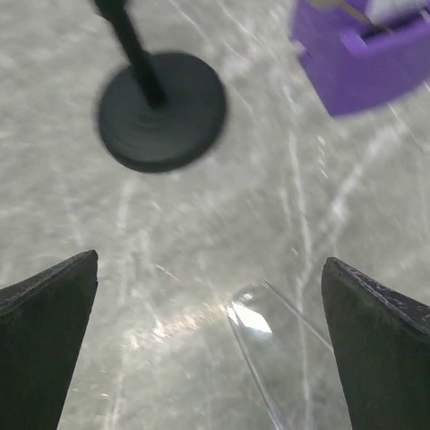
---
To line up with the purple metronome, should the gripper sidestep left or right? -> right
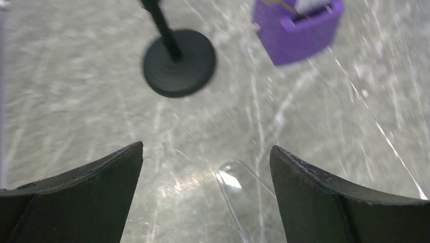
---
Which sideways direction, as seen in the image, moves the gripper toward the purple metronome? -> right
